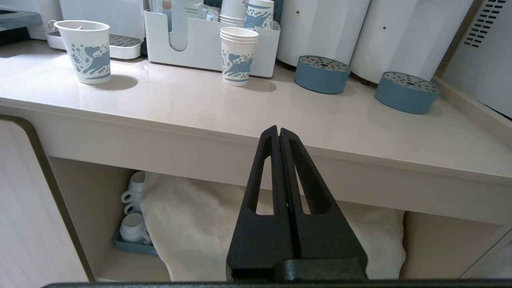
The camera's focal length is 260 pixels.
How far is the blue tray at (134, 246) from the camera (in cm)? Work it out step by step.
Real size ≈ 11.6 cm
Endpoints: (112, 236), (151, 254)
Size in pixels = √((151 − 112)² + (254 − 236)²) = 43 px
Depth = focal length × real size / size in pixels = 260 × 11.6 / 43 = 70.1 cm
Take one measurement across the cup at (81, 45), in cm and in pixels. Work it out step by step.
Real size ≈ 10.5 cm
Endpoints: (81, 20), (83, 82)
Size in pixels = √((83 − 81)² + (82 − 20)²) = 62 px
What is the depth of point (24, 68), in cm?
46.3
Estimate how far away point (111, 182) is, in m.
0.666
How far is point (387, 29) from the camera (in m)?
0.581
